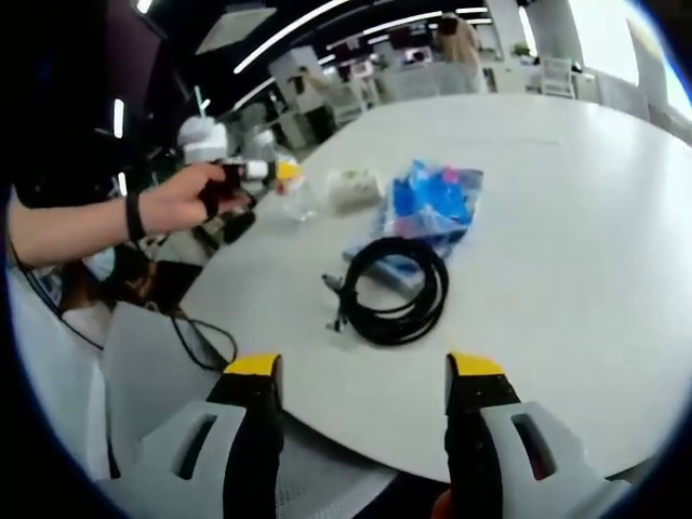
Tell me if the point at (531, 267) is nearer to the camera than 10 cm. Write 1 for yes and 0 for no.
0
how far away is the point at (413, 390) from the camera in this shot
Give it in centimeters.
about 16.1 cm
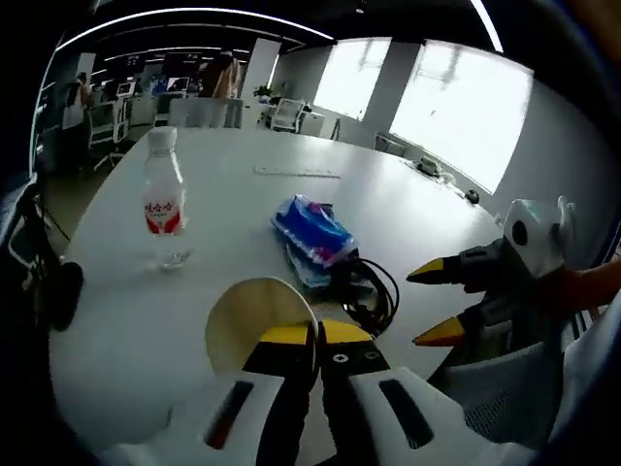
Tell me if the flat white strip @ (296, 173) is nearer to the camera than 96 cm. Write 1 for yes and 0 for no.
1
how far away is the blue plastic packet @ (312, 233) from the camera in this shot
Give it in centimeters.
about 32.3 cm
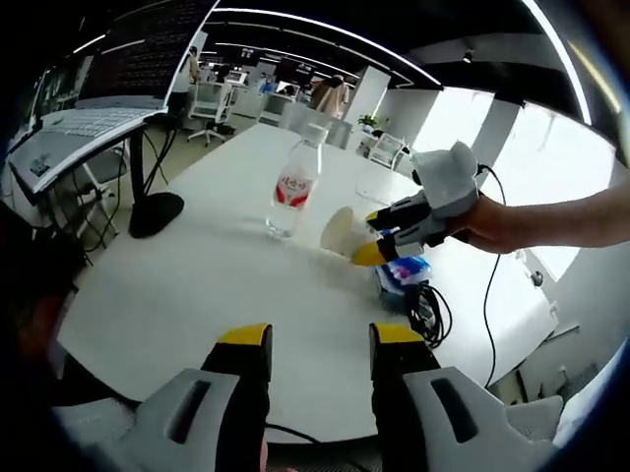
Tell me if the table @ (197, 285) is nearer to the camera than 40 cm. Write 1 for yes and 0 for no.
1
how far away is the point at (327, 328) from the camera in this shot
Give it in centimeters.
about 22.6 cm
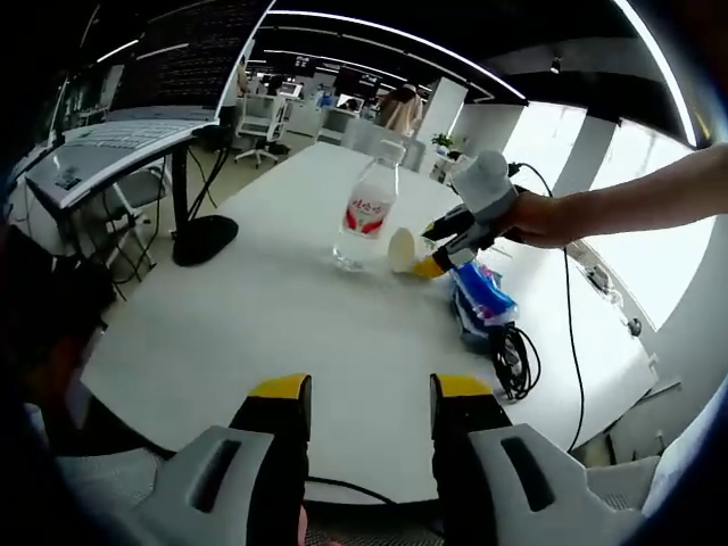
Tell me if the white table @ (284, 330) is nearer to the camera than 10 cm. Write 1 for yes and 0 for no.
0
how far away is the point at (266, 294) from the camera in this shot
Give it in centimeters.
about 24.6 cm
